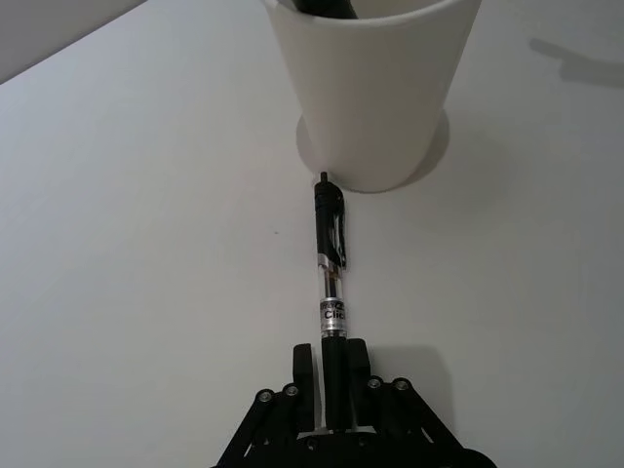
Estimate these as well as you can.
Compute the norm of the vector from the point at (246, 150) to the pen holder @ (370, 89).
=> ~12 centimetres
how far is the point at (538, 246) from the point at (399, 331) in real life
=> ~8 centimetres
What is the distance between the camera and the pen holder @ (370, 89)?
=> ~14 centimetres
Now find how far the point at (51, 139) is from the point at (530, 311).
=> ~31 centimetres
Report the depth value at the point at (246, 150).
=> ~24 centimetres
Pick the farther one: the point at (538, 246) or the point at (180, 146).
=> the point at (180, 146)
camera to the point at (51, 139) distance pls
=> ~26 centimetres
